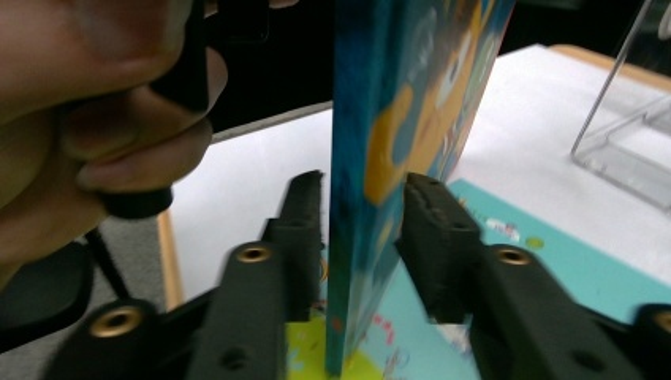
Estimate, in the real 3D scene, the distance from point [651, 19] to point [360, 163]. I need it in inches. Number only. 10.8
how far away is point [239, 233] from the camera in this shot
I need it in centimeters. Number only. 26.3
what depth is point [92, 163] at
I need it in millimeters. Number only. 110
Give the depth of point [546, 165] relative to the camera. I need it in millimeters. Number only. 292
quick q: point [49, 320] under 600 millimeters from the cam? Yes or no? yes
